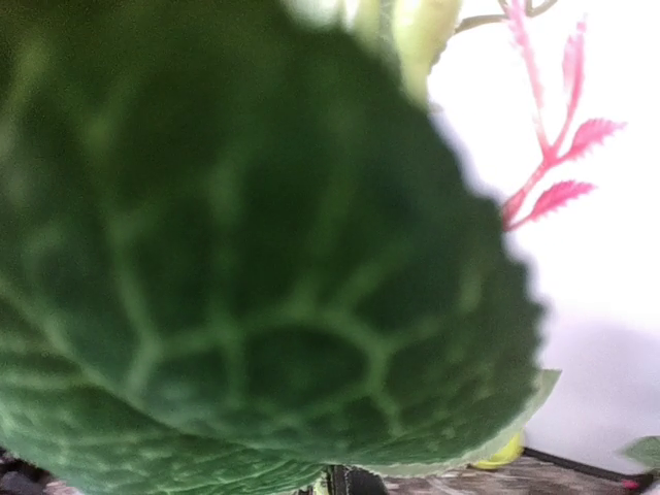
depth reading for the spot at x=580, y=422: 46.2 cm
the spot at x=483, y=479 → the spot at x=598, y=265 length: 41.6 cm
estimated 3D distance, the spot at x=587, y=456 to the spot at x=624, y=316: 32.8 cm
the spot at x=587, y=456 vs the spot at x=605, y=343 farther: the spot at x=587, y=456
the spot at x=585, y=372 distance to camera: 43.7 cm
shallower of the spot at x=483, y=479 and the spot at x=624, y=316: the spot at x=624, y=316
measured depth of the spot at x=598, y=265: 38.1 cm
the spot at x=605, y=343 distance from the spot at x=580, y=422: 17.9 cm
